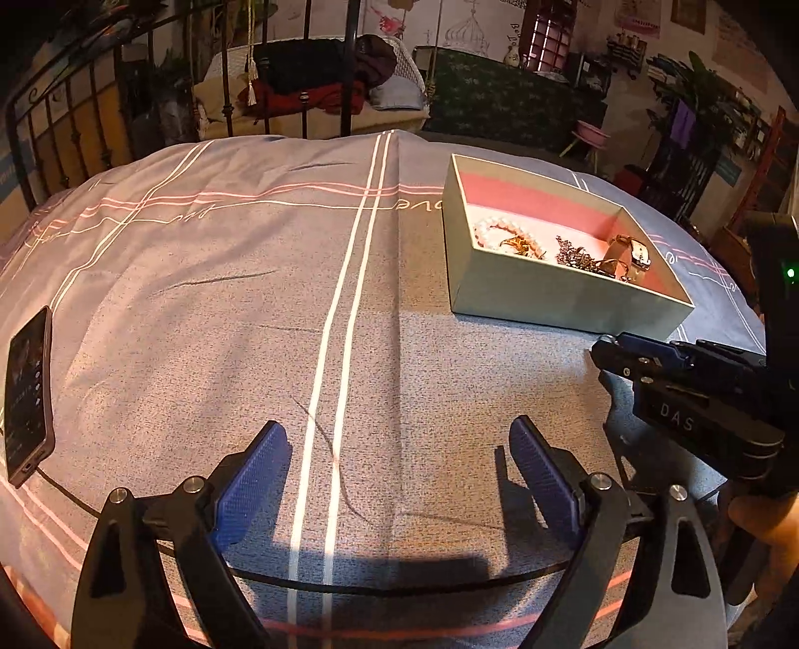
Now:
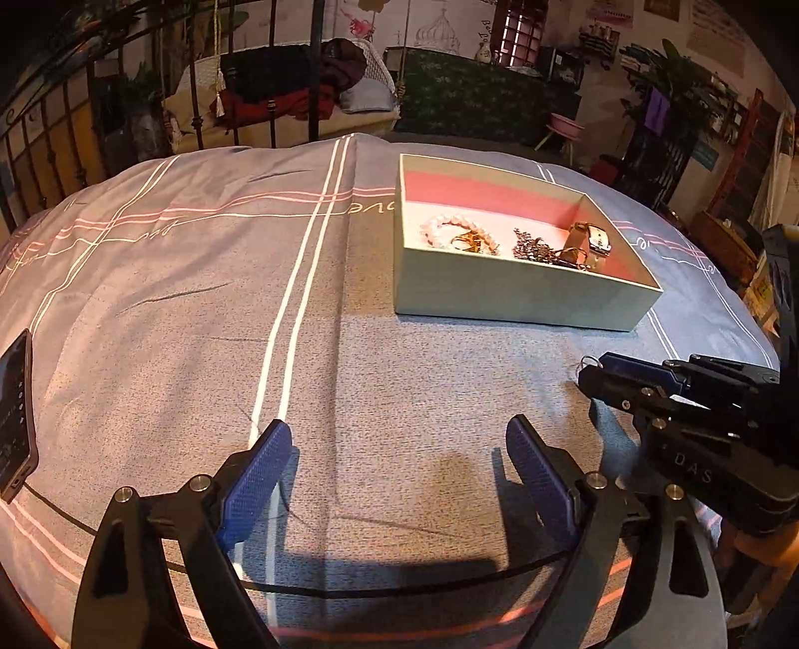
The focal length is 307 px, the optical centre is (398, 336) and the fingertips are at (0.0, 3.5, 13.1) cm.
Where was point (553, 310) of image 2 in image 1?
[595, 318]
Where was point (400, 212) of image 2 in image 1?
[463, 212]
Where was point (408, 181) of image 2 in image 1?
[458, 182]
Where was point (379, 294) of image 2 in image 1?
[434, 292]
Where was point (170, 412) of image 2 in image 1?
[214, 401]
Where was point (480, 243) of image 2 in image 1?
[527, 249]
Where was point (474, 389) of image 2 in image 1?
[530, 391]
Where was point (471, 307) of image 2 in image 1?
[523, 310]
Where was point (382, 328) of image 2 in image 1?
[441, 326]
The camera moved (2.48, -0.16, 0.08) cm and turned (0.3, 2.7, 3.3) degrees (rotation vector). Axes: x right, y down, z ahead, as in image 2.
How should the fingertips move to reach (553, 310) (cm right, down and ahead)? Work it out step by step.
Same point in image 1: (595, 318)
Lens distortion: too large to triangulate
Depth ~ 18.1 cm
Right of the camera ~ 10.0 cm
Down from the camera ~ -1.7 cm
From the fingertips = (right, down, depth) - fingertips = (10.0, -1.7, 18.1) - (0.0, 3.5, 13.1) = (10.0, -5.2, 5.0) cm
Is that point where the fingertips would close? no
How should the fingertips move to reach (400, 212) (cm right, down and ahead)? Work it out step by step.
Same point in image 1: (463, 212)
Lens distortion: too large to triangulate
Depth ~ 17.7 cm
Right of the camera ~ 0.1 cm
Down from the camera ~ -7.6 cm
From the fingertips = (right, down, depth) - fingertips = (0.1, -7.6, 17.7) - (0.0, 3.5, 13.1) = (0.1, -11.1, 4.6) cm
Is that point where the fingertips would close? no
